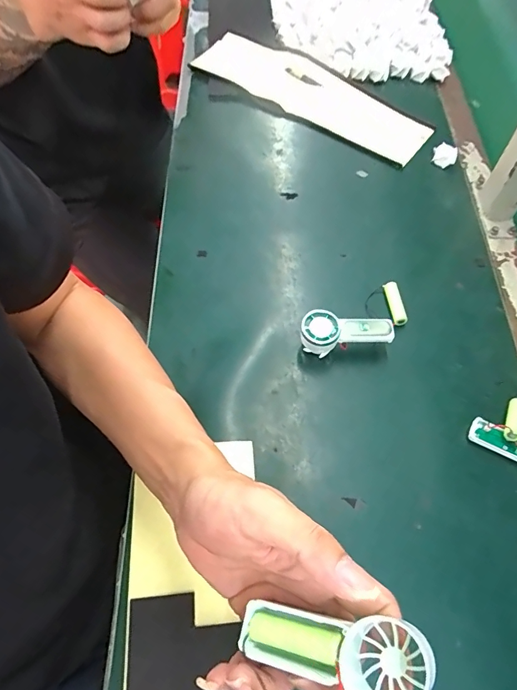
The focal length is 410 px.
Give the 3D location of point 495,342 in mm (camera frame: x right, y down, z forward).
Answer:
(270, -1, 454)

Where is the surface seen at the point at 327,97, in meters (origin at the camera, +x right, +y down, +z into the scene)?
(0.115, -0.392, 0.720)

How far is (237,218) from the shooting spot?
56.7 cm

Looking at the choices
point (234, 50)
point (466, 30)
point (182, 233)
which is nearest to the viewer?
point (182, 233)

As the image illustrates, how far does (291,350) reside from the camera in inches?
17.49

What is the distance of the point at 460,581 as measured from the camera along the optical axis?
0.32 metres

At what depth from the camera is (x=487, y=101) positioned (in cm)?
95.9

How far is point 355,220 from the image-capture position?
56.9cm

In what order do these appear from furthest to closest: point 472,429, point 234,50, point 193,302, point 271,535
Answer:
point 234,50 > point 193,302 > point 472,429 > point 271,535

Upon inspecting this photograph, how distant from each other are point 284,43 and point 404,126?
0.29m

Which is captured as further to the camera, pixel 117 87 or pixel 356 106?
pixel 117 87

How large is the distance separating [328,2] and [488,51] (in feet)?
1.18

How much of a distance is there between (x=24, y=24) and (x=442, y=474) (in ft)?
2.36

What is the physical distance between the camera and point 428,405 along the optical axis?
41.6 cm

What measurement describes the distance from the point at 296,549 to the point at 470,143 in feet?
2.24

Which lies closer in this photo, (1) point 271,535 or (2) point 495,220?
(1) point 271,535

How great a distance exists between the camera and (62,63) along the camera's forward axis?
0.73 metres

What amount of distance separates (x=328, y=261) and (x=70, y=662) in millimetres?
517

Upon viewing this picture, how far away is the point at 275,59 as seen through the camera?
0.75m

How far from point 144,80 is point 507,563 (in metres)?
0.99

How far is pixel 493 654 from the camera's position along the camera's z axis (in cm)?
29.2

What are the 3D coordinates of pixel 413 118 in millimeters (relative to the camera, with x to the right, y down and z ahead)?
(242, -342, 672)

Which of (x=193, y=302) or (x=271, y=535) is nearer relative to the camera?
(x=271, y=535)
